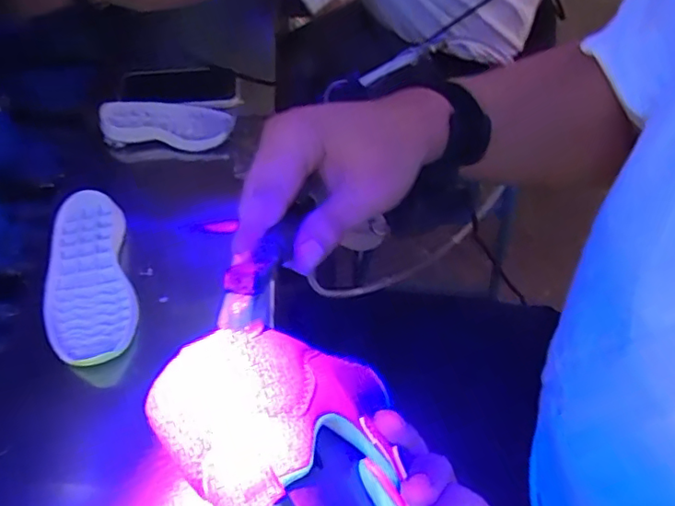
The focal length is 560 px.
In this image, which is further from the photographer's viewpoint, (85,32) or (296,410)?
(85,32)

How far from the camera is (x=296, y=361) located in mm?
227

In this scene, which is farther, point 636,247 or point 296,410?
point 636,247

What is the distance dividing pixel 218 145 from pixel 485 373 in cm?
41.1

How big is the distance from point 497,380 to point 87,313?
17.59 inches

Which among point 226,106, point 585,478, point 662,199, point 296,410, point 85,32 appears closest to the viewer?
point 296,410

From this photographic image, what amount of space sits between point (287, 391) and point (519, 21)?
2.368 feet

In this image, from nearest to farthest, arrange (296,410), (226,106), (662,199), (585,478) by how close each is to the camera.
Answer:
1. (296,410)
2. (662,199)
3. (585,478)
4. (226,106)

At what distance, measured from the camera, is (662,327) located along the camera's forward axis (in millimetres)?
278

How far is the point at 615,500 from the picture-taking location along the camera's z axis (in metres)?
0.31

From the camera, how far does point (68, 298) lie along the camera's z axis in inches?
20.46

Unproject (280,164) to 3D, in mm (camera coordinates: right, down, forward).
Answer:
(-30, -46, 290)

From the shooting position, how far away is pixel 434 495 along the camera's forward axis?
23.0 centimetres

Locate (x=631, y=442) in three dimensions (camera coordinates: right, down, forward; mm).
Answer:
(148, 96, 297)

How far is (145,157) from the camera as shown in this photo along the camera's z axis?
2.257 ft

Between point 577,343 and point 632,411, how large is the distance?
68 millimetres

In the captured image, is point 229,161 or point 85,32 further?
point 85,32

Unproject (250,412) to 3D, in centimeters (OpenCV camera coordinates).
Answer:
(-3.1, 5.6, 19.5)

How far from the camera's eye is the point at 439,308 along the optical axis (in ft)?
2.23

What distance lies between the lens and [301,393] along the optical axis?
8.33 inches

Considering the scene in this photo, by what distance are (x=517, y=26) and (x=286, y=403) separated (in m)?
0.72

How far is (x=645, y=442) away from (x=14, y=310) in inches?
21.91

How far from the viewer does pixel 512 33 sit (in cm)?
78.6
